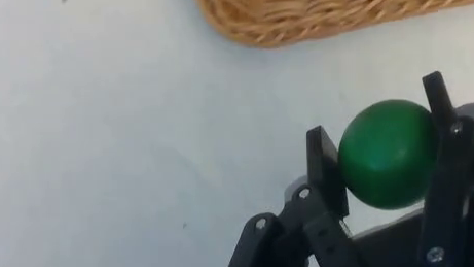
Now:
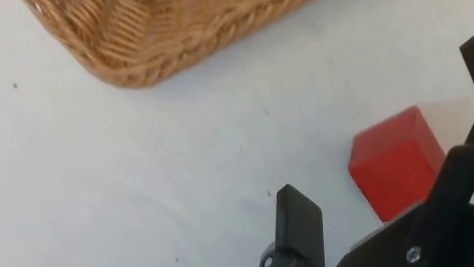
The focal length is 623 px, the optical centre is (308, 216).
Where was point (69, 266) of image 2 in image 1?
[50, 209]
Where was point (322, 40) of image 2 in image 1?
[426, 39]
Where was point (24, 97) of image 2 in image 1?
[68, 14]
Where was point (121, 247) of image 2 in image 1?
[123, 200]
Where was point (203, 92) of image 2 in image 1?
[282, 60]
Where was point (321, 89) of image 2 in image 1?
[405, 86]
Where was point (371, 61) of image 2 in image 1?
[464, 71]
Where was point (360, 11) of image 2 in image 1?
[473, 22]
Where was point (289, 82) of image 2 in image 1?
[376, 72]
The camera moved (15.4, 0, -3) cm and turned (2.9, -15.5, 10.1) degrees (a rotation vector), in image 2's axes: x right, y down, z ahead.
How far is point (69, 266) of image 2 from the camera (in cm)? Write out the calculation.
Same point in image 1: (50, 209)
Lens distortion: small
Corrected for the turn = (50, 209) rotated by (-2.9, 15.5, -10.1) degrees = (236, 268)
Parallax in x = 236 - 69 = 167 px
Pixels from centre = 236 - 308 = -72 px
Depth = (focal length * move right - pixels from centre * move ahead) / parallax = (623 * 15.4 - (-72) * (-3)) / 167 = (9594.2 - 216) / 167 = 9378.2 / 167 = 56.2 cm
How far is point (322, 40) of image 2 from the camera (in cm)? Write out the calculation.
Same point in image 1: (426, 39)
Lens distortion: small
Corrected for the turn = (426, 39) rotated by (-2.9, 15.5, -10.1) degrees = (577, 24)
Parallax in x = 577 - 322 = 255 px
Pixels from centre = 577 - 308 = 269 px
Depth = (focal length * move right - pixels from centre * move ahead) / parallax = (623 * 15.4 - 269 * (-3)) / 255 = (9594.2 - (-807)) / 255 = 10401.2 / 255 = 40.8 cm
